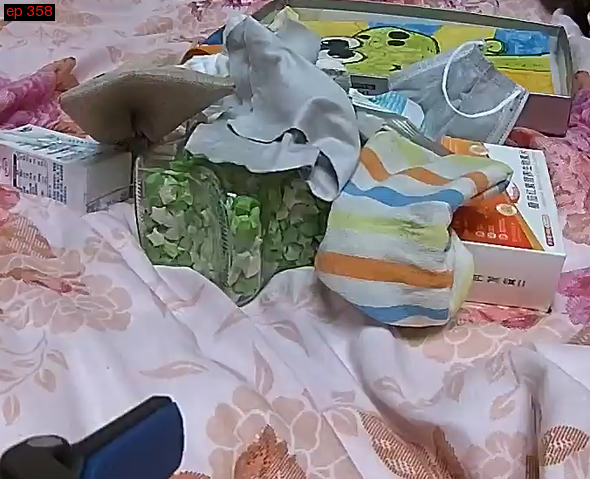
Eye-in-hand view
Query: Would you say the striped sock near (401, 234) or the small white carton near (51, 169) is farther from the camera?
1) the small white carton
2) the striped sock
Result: 1)
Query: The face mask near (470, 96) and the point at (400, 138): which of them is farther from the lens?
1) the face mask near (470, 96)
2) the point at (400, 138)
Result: 1)
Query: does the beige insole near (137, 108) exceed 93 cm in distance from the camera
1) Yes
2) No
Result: 2)
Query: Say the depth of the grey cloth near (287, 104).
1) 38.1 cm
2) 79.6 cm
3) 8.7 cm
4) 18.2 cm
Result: 1)
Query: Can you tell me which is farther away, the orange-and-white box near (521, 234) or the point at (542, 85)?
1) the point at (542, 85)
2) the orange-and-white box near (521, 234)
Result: 1)
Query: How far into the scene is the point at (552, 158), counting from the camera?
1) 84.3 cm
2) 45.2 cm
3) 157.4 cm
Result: 2)
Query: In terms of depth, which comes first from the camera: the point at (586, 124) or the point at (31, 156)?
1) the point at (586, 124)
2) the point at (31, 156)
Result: 2)
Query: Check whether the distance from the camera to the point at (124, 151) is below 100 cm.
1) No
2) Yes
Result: 2)
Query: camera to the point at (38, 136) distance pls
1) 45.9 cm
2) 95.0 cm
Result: 1)
